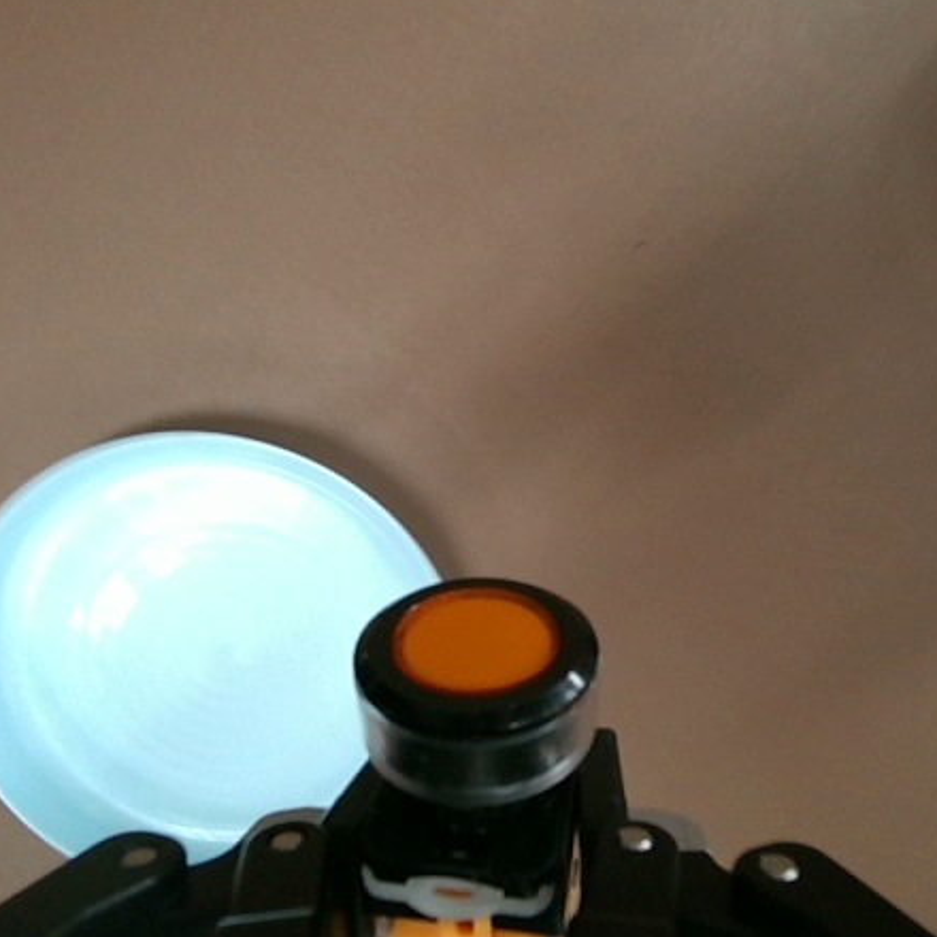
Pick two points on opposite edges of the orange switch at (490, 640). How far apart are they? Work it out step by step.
Actual size ≈ 2.6 cm
Edges: (392, 640), (561, 640)
Size in pixels = 561 - 392 = 169 px
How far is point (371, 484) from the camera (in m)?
0.308
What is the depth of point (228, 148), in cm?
27.7
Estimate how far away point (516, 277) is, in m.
0.295
